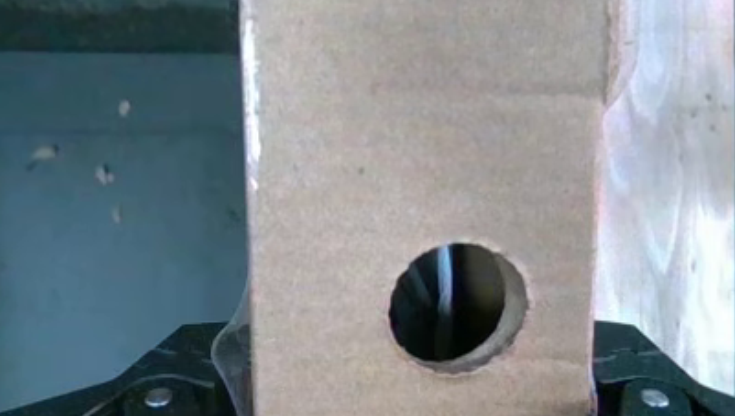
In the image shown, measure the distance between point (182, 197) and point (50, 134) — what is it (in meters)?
0.075

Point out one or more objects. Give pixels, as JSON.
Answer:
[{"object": "box", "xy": [420, 81]}]

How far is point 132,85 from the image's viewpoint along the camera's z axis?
16.29 inches

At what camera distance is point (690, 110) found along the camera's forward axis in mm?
1135

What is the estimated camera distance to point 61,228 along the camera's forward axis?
1.384ft

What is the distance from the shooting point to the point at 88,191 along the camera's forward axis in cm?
42.3

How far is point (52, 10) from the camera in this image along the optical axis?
351 mm

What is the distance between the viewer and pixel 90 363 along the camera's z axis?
42.3 centimetres

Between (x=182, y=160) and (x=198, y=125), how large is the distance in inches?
0.85

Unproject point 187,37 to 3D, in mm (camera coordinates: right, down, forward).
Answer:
(-86, -81, 392)

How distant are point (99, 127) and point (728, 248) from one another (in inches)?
38.97

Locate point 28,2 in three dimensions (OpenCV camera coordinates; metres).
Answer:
(-0.144, -0.086, 0.345)

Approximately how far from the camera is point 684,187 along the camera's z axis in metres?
1.134

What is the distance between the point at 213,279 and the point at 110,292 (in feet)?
0.179

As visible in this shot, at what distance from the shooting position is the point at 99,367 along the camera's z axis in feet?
1.389
